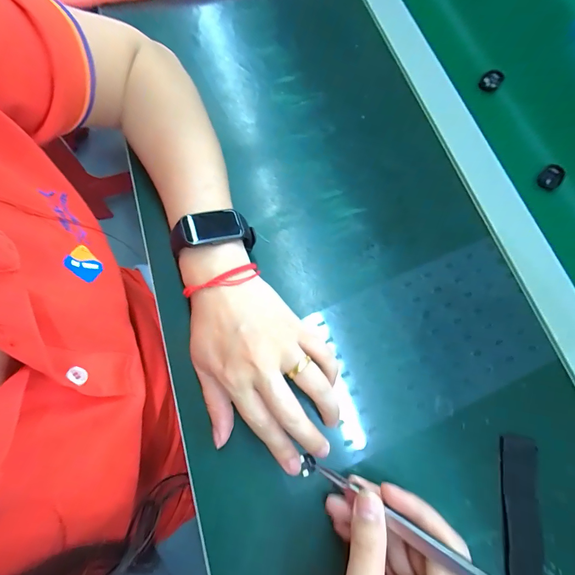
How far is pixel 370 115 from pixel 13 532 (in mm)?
398

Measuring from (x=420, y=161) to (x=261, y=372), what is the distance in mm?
263

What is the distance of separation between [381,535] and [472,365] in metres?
0.148

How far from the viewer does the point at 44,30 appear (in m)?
0.205

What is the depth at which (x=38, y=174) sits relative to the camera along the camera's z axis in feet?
0.725

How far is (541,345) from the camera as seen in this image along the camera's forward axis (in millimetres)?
269

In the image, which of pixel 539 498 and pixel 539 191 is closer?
pixel 539 498

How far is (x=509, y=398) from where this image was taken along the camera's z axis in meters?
0.256

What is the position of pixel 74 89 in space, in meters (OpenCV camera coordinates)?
(-0.144, -0.134, 0.223)

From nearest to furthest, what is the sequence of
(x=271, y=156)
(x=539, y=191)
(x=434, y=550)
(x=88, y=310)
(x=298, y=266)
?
(x=434, y=550)
(x=88, y=310)
(x=298, y=266)
(x=271, y=156)
(x=539, y=191)

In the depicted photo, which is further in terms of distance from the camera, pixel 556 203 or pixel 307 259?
pixel 556 203

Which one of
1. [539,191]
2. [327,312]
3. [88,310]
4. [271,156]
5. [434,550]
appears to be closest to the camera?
[434,550]

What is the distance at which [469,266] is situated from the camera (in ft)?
0.946

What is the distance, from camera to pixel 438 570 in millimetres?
172

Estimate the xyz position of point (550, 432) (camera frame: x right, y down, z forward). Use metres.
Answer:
(0.196, 0.108, 0.246)

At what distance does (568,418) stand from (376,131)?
0.295 m

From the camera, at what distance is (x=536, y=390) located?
0.256m

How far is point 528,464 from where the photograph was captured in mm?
242

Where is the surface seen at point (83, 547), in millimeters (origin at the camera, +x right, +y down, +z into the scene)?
(-106, 135, 172)

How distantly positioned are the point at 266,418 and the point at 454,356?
159 millimetres

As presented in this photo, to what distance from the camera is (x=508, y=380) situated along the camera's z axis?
261 millimetres

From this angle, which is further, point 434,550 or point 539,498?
point 539,498

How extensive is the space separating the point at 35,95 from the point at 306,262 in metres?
0.224
